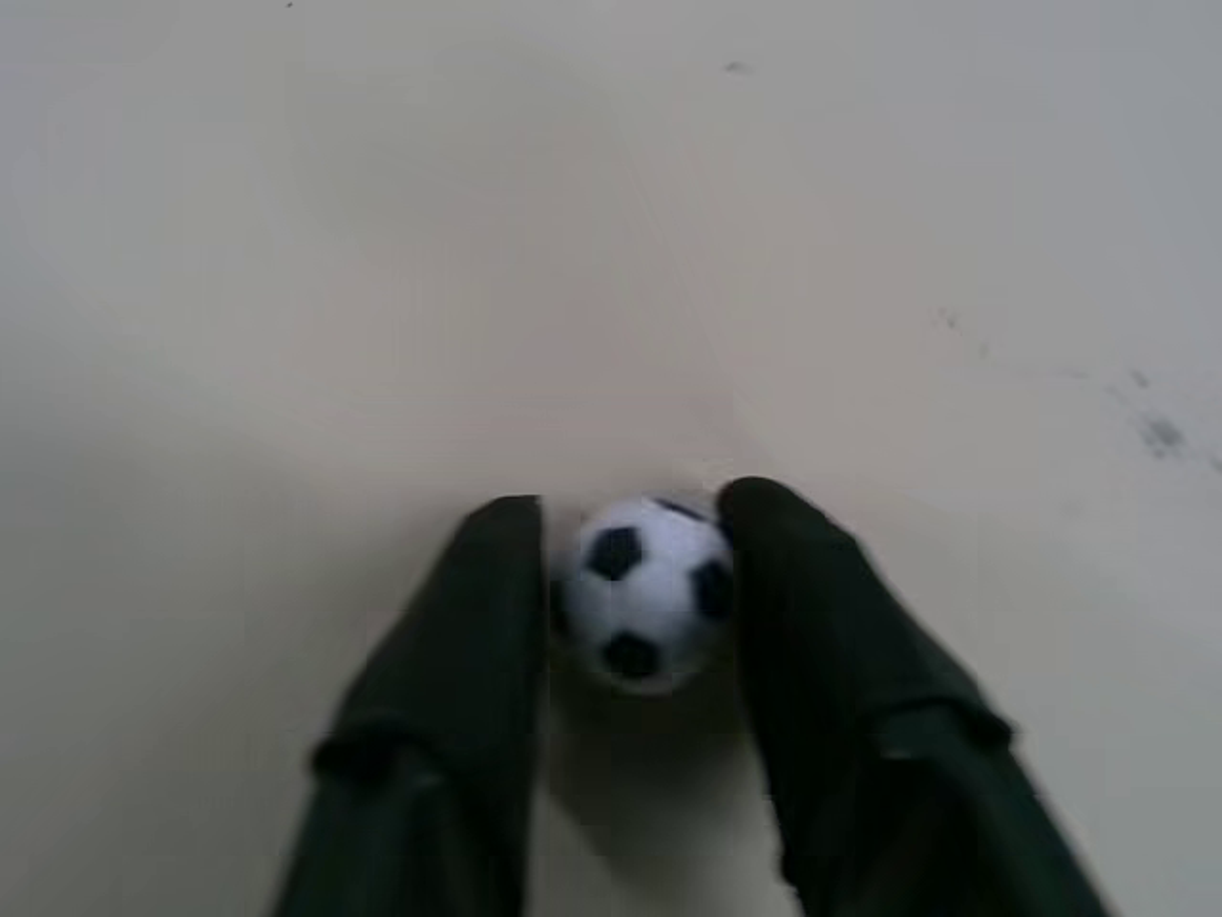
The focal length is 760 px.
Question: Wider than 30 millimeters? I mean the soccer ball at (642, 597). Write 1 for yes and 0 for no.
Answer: 0

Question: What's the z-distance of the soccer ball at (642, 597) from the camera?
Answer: 7.9 centimeters.

